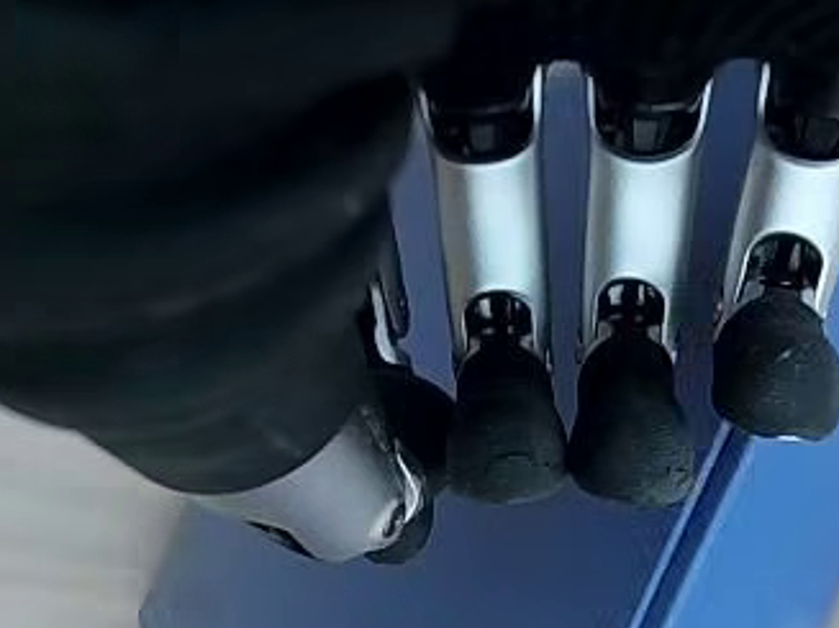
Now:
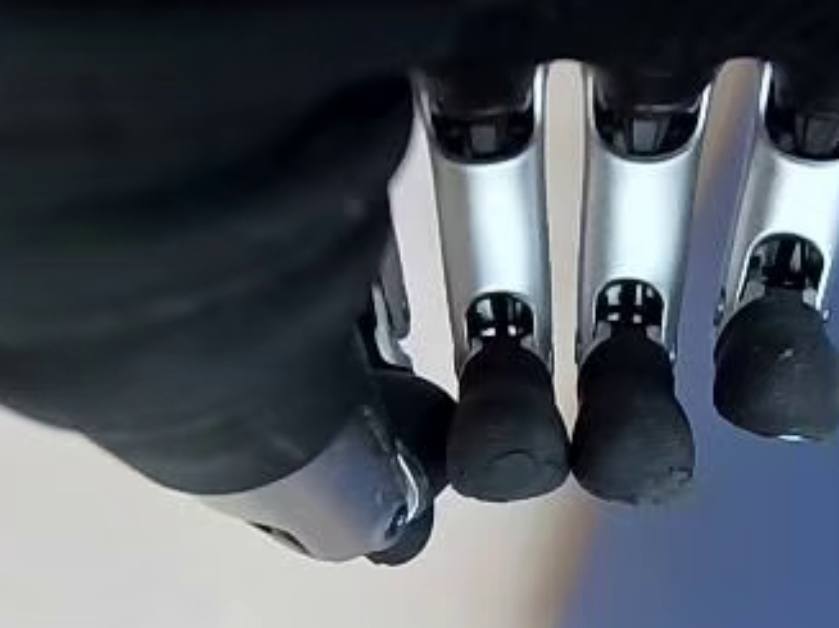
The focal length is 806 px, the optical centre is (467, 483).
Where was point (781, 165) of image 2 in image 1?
on the gripper
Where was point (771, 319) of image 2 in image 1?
on the gripper
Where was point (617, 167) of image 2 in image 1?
on the gripper
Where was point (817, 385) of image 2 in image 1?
on the gripper
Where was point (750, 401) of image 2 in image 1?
on the gripper
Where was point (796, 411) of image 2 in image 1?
on the gripper
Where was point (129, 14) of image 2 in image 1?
on the gripper
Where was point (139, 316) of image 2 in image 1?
on the gripper
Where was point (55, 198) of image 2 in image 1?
on the gripper
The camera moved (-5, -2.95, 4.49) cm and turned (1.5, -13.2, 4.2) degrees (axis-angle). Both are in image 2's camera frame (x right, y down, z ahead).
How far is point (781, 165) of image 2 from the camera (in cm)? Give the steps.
In image 1: it moves with the camera, so can't triangulate
Depth ≈ 10.9 cm
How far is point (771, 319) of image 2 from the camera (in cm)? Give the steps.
In image 1: it moves with the camera, so can't triangulate
Depth ≈ 11.9 cm
